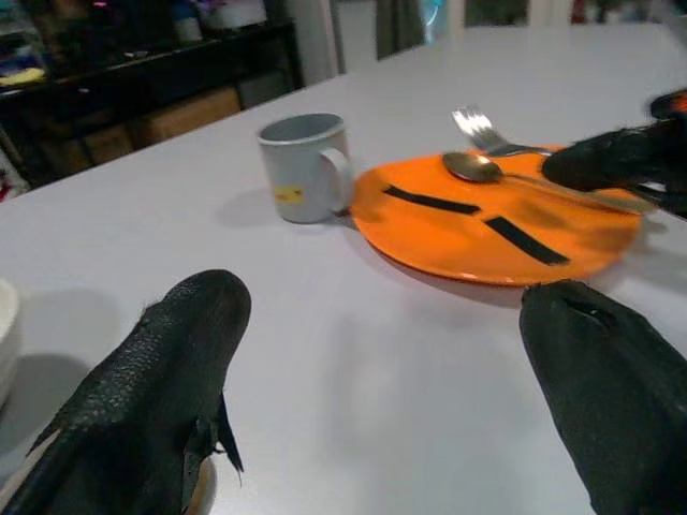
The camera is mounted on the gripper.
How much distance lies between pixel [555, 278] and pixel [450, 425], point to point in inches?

4.6

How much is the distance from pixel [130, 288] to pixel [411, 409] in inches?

9.7

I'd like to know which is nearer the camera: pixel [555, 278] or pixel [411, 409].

pixel [411, 409]

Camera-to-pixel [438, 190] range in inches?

15.5

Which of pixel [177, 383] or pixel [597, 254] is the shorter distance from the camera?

pixel [177, 383]

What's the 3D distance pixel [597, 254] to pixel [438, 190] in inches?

5.9

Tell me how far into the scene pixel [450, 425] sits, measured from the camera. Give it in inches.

8.3

